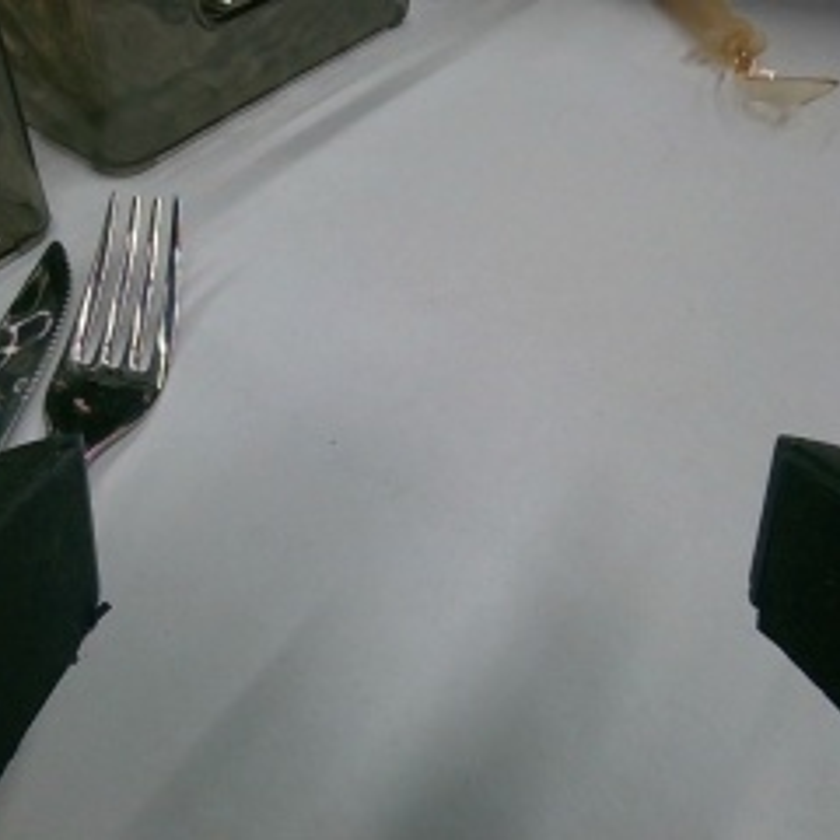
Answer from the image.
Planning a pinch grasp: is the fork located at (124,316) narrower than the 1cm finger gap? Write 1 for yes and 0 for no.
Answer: 0
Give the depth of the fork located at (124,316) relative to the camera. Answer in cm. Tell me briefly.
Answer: The fork located at (124,316) sits 18.2cm from the camera.
